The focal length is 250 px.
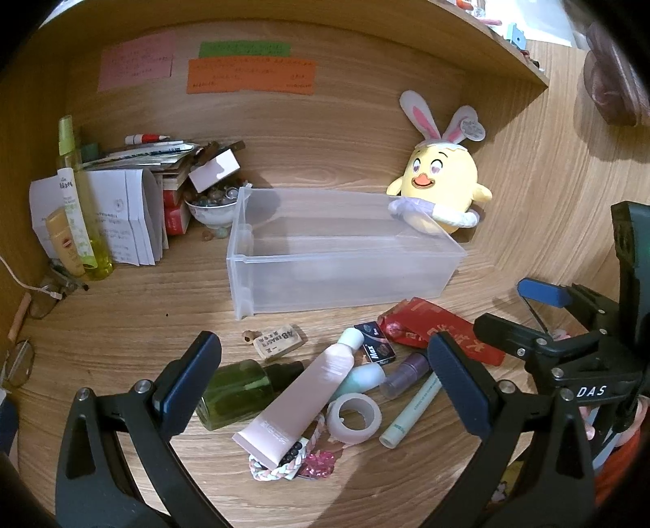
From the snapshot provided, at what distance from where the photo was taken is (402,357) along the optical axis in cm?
22.6

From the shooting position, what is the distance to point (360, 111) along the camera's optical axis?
0.39 meters

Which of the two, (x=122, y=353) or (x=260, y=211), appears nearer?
(x=122, y=353)

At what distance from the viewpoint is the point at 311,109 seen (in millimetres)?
366

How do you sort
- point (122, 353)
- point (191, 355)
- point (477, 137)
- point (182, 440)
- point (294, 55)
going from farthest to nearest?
point (477, 137) > point (294, 55) > point (122, 353) > point (182, 440) > point (191, 355)

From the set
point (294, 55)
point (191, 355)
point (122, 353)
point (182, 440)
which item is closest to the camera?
point (191, 355)

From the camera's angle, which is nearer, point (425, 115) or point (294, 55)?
point (294, 55)

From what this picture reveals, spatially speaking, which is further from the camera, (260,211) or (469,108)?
(469,108)

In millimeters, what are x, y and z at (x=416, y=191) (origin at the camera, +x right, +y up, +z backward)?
(159, 123, -399)

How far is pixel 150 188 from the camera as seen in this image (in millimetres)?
240

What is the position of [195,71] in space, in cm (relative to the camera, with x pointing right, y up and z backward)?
(-20.2, 29.9, -26.5)

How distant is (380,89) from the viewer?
36.7 centimetres

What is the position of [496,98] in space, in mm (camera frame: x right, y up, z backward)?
(323, 310, -307)

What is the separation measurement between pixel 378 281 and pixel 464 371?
0.18m

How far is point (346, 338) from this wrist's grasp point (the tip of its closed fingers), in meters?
0.09

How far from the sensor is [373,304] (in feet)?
0.92

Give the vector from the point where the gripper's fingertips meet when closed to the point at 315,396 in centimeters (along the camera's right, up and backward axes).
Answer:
(-0.6, -6.1, -3.1)

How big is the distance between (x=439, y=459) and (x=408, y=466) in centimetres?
2.8

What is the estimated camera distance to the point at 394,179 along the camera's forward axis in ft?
1.61

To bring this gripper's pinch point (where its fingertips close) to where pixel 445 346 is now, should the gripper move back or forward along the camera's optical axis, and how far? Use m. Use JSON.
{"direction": "back", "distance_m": 0.041}

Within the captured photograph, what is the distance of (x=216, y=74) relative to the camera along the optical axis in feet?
0.92

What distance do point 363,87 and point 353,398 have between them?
0.46 metres

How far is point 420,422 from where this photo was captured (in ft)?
0.56

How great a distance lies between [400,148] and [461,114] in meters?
0.15

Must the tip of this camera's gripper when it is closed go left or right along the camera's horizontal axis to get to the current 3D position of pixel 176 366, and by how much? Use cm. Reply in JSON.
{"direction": "left", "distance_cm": 5.3}

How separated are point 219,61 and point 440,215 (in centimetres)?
43.0

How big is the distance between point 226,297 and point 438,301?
25.9cm
